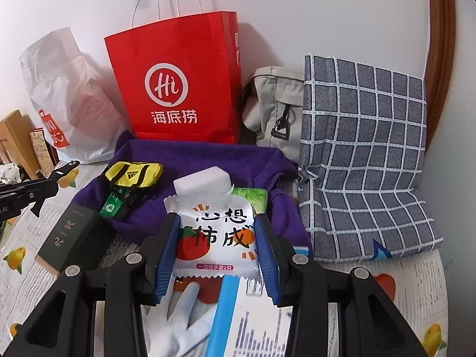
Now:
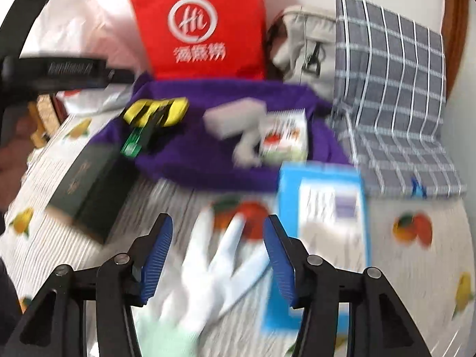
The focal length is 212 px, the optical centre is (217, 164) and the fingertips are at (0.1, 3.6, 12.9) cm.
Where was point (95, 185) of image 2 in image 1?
[78, 241]
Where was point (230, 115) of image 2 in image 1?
[196, 186]
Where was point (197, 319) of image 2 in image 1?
out of view
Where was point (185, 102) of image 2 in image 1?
[159, 166]
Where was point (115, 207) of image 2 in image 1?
[95, 261]
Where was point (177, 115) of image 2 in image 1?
[151, 179]
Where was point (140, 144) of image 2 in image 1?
[118, 204]
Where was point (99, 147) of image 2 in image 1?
[82, 205]
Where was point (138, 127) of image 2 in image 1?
[117, 187]
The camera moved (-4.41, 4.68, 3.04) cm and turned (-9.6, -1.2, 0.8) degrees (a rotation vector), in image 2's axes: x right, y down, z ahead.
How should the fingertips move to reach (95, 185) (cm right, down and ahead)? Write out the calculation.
In image 1: (78, 241)
Lens distortion: too large to triangulate
Depth ≈ 21.6 cm
Right of the camera ≈ -14.2 cm
Down from the camera ≈ 2.4 cm
From the fingertips = (right, down, depth) - fingertips = (-14.2, 2.4, 21.6) - (0.1, 3.6, 12.9) = (-14.3, -1.2, 8.7) cm
Would closing now pinch that exact spot? no
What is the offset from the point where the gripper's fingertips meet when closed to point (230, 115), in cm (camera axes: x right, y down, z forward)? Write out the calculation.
In image 1: (196, 186)
Lens distortion: small
Corrected for the turn = (196, 186) rotated by (9.6, 1.2, -0.8) degrees = (201, 151)
Parallax in y = 151 - 115 = 36 px
Pixels from centre = 151 - 164 = -13 px
Depth = (focal length * move down - pixels from centre * move ahead) / parallax = (212 * 4.68 - (-13) * 3.04) / 36 = (992.16 - (-39.52)) / 36 = 1031.68 / 36 = 28.7 cm
Right of the camera ≈ 1.9 cm
Down from the camera ≈ -6.7 cm
From the fingertips = (right, down, depth) - fingertips = (1.9, -6.7, 28.7) - (0.1, 3.6, 12.9) = (1.8, -10.3, 15.8) cm
Would closing now pinch that exact spot? no
